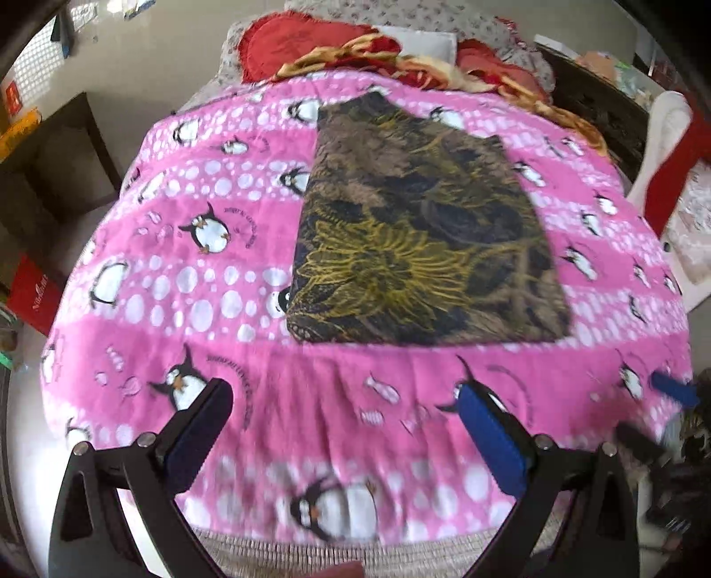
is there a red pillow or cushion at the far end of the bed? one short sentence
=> Yes, there's a red cushion at the far end.
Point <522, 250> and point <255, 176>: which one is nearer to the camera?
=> Point <522, 250>.
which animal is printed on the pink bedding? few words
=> cartoon penguins
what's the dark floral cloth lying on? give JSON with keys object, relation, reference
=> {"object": "dark floral cloth", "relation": "on", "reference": "pink blanket"}
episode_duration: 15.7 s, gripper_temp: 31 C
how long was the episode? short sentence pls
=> The episode lasted 15.7 s.
